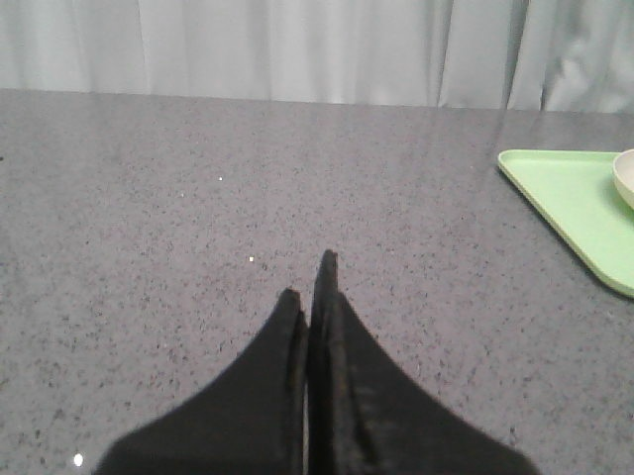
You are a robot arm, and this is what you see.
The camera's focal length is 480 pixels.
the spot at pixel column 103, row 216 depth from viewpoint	42.6 cm.
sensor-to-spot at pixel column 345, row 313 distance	10.5 cm.
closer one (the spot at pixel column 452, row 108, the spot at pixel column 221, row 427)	The spot at pixel column 221, row 427.
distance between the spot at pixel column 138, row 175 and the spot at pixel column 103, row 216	8.3 cm.
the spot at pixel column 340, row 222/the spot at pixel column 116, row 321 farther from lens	The spot at pixel column 340, row 222.
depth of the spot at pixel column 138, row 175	49.8 cm.
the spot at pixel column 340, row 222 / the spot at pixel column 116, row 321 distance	20.3 cm.
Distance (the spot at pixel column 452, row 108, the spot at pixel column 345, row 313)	71.2 cm.
